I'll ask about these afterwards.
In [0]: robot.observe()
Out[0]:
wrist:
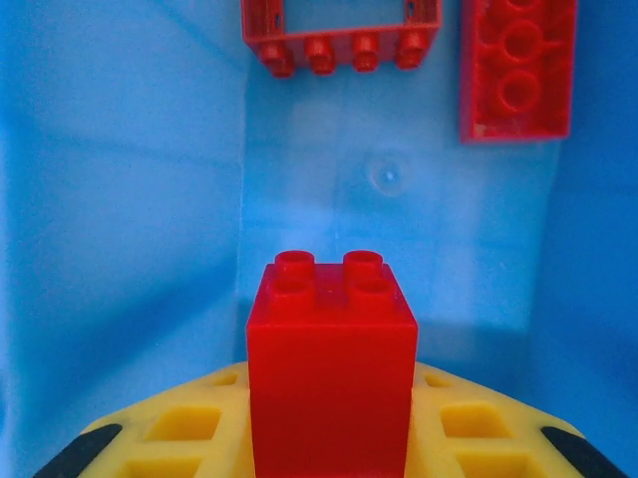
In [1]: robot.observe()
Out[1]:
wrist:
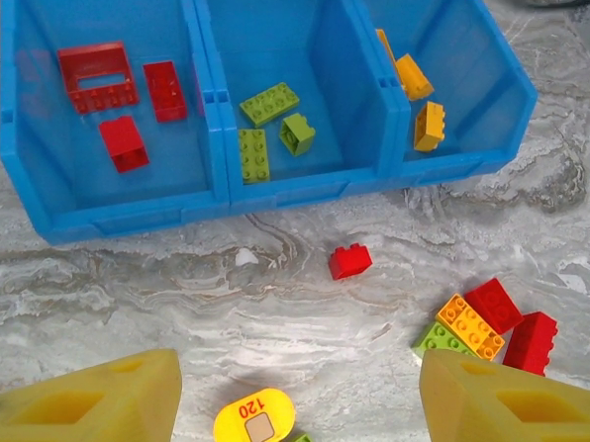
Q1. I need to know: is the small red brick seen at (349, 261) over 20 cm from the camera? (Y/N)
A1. Y

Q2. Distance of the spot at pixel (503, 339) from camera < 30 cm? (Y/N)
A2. N

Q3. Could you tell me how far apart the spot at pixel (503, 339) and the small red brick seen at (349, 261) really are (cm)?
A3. My estimate is 17.9 cm.

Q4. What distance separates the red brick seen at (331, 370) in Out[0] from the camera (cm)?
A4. Estimated at 6.7 cm.

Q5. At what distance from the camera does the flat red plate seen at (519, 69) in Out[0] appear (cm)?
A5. I'd say 13.0 cm.

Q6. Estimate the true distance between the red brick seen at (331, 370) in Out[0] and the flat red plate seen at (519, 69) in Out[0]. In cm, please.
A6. Best guess: 12.0 cm.

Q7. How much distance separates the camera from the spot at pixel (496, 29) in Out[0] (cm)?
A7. Approximately 13.2 cm.

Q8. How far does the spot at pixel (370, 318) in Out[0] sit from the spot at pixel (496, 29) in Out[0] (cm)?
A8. Close to 11.8 cm.

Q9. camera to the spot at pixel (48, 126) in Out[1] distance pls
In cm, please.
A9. About 33.2 cm.

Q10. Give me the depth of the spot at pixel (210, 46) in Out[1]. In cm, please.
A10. 32.7 cm or so.

